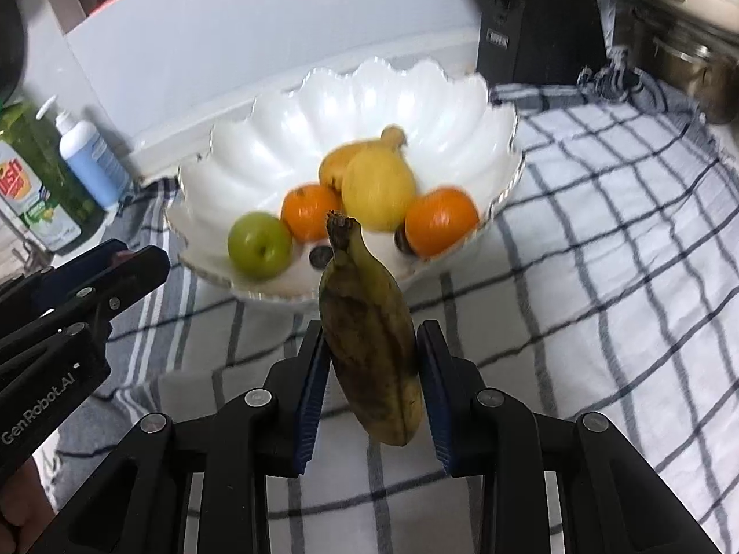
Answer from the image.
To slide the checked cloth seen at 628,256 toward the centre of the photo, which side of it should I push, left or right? Right.
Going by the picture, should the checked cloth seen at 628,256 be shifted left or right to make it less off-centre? Left.
